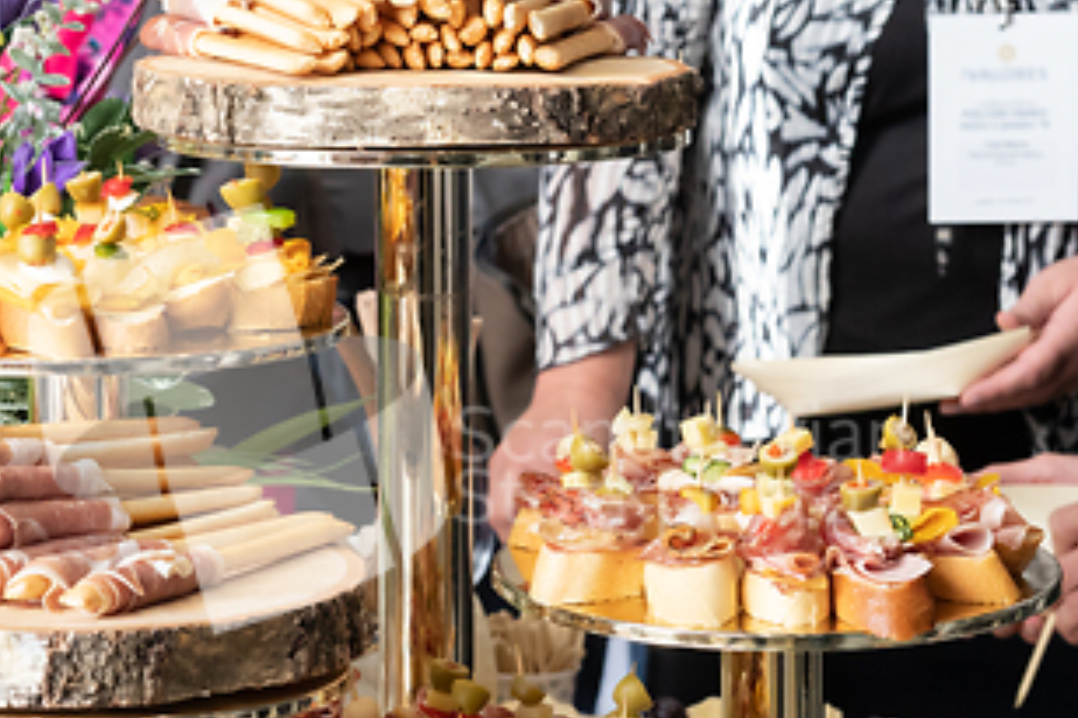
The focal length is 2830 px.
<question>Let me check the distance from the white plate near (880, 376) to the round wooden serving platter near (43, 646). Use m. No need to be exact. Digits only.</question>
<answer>0.9</answer>
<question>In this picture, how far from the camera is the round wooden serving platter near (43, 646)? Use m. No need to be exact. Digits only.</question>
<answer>1.1</answer>
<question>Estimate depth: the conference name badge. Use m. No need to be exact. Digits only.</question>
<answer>2.3</answer>
